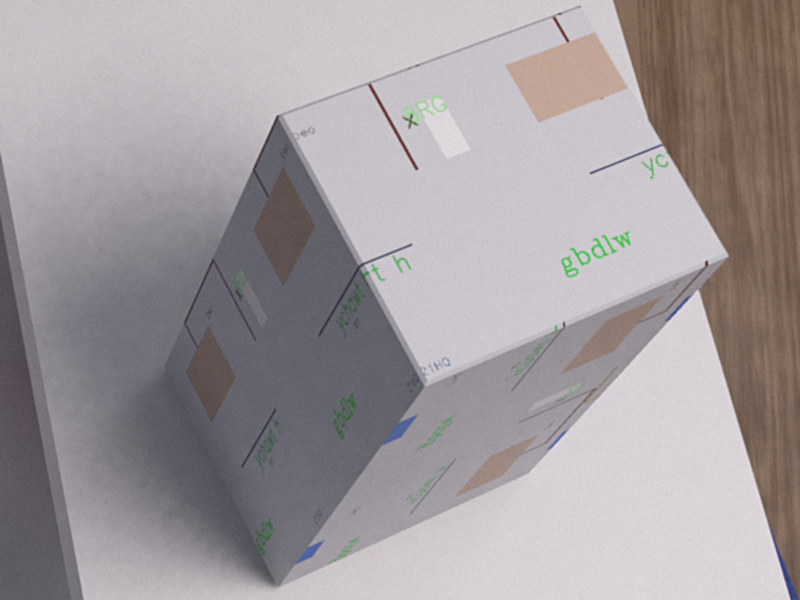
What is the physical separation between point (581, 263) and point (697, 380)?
0.164 m

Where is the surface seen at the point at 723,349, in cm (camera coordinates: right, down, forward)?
(31.6, 4.8, 226.3)

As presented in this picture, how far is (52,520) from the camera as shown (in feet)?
2.352

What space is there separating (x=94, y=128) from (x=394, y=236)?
0.170m

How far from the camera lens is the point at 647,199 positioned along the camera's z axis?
479 millimetres

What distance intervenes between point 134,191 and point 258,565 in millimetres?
105

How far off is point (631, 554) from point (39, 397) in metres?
0.157

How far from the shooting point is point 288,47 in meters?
0.632

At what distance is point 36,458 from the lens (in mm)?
724

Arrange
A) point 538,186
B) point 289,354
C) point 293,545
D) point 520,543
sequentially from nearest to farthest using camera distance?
1. point 538,186
2. point 289,354
3. point 293,545
4. point 520,543

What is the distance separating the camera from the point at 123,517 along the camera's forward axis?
566mm

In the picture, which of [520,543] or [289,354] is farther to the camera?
[520,543]

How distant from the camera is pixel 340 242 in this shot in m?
0.460

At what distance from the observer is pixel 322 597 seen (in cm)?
57.1

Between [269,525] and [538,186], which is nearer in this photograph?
[538,186]

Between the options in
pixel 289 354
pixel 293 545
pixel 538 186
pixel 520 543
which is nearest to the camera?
pixel 538 186

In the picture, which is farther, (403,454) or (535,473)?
(535,473)

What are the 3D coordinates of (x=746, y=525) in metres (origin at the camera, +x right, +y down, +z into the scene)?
(0.091, 0.059, 0.610)

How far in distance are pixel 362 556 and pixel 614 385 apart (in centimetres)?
8.7

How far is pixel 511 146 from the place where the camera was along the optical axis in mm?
475

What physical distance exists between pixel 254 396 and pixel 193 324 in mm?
30

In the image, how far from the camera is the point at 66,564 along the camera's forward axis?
1.879 ft

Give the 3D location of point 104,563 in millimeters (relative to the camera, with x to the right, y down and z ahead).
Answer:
(-72, 64, 561)
